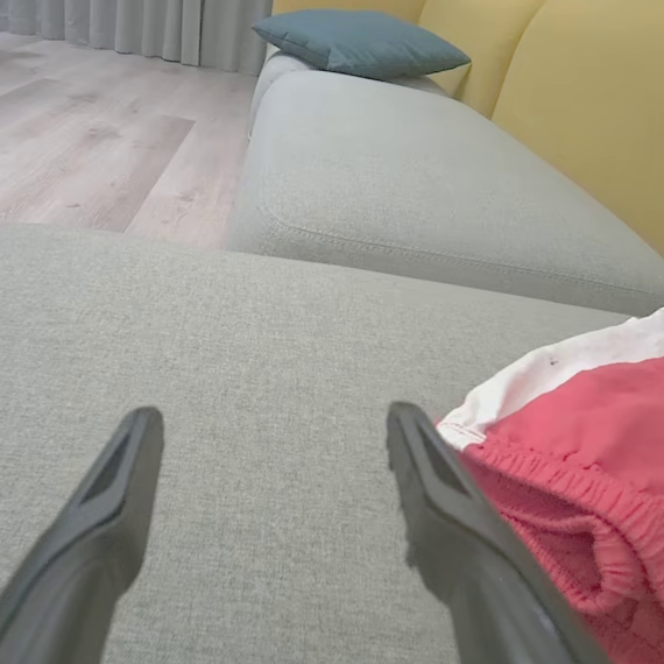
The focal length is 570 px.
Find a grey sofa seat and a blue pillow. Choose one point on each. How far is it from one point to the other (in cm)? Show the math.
Grey sofa seat: pixel (393, 186), depth ≈ 69.8 cm
Blue pillow: pixel (361, 43), depth ≈ 152.9 cm
Gap in the image plane ≈ 67.3 cm
Depth gap = 152.9 - 69.8 = 83.1 cm
Total distance = √(gap in the image plane² + depth gap²) = √(67.3² + 83.1²) = 106.9 cm
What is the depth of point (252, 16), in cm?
329.8
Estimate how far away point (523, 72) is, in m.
1.366
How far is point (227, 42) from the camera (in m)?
3.387
